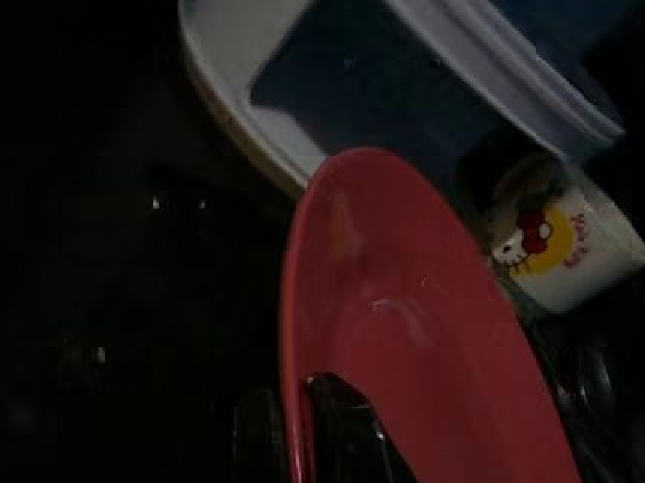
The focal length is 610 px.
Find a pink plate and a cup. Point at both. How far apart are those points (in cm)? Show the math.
Pink plate: pixel (392, 307), depth: about 21.4 cm
Cup: pixel (563, 244), depth: about 34.4 cm
Offset in the image plane: about 13.3 cm
Depth offset = 34.4 - 21.4 = 13.0 cm
Distance = sqrt(offset in the image plane^2 + depth offset^2) = sqrt(13.3^2 + 13.0^2) = 18.6 cm
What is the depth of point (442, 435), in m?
0.209
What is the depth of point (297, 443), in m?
0.087
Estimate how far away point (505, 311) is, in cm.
24.3
